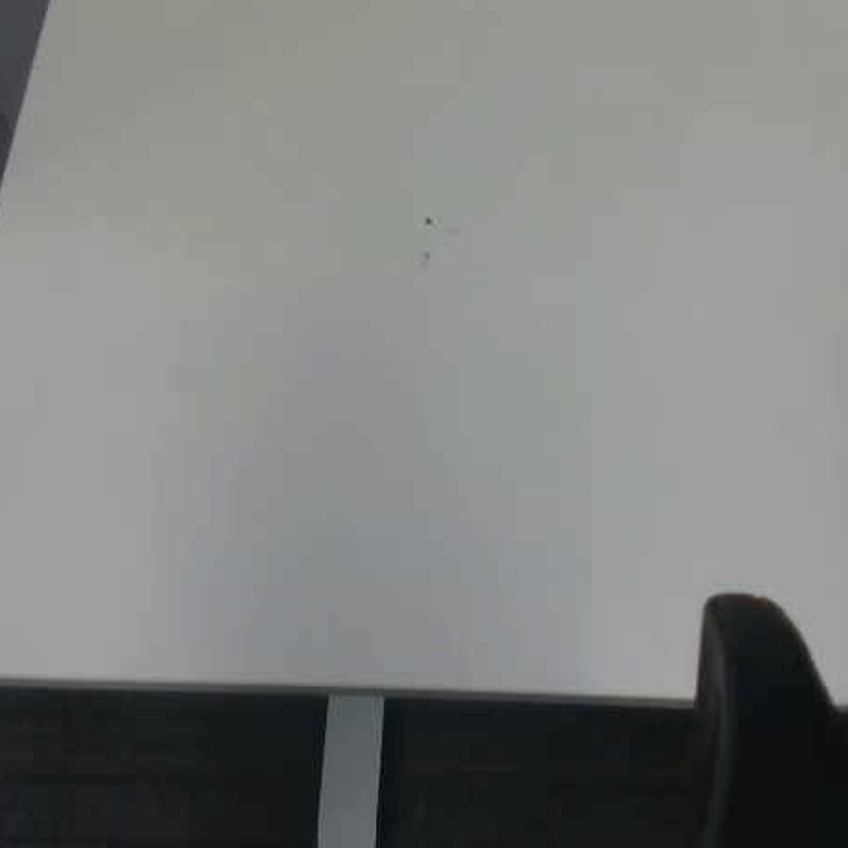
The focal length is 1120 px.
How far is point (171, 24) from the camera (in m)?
0.635
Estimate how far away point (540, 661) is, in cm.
47.3
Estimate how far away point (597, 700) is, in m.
0.470
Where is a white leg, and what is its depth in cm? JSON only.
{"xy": [351, 773], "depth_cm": 120.9}
